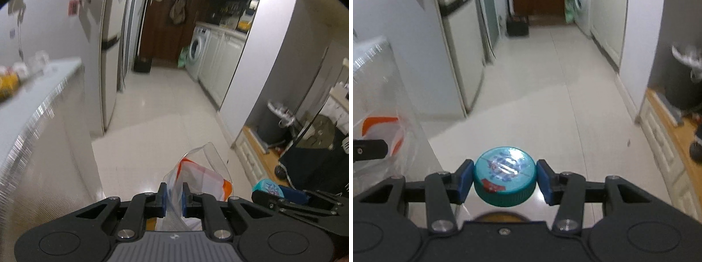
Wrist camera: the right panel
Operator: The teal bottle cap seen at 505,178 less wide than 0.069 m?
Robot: Yes
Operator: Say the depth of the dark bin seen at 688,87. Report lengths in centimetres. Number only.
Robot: 71.5
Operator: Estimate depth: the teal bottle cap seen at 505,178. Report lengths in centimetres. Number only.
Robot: 12.5
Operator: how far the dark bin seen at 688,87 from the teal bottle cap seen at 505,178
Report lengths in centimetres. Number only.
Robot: 103.2
